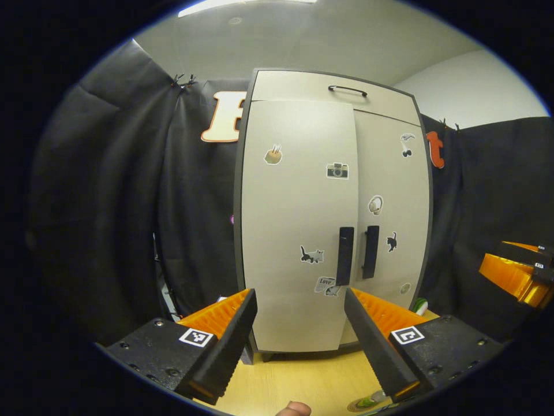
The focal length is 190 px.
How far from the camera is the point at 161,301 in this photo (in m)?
0.59

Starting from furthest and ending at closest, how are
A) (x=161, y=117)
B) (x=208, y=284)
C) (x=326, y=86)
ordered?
1. (x=208, y=284)
2. (x=161, y=117)
3. (x=326, y=86)

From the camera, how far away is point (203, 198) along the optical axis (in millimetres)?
721

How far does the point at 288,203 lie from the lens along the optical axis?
0.38 meters

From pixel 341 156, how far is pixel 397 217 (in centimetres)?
21.7

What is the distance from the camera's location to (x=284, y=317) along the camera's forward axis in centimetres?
38.2

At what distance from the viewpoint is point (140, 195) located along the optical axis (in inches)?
20.88

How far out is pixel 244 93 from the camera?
70.1cm

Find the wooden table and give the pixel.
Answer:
(306, 381)

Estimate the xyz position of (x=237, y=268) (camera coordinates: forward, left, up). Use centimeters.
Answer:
(38.0, 9.0, -15.1)

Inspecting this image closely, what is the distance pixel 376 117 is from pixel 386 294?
546mm

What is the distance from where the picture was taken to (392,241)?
38.0 cm

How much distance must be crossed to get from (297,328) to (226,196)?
0.59 meters

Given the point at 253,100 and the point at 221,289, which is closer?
the point at 253,100

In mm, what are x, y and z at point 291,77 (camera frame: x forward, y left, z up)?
(379, -25, 402)

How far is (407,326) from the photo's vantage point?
0.209 feet

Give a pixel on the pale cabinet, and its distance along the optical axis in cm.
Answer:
(329, 86), 37.0 cm

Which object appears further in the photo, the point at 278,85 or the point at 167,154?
the point at 167,154

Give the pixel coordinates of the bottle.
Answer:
[368,401]

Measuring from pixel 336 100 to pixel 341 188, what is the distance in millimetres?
262
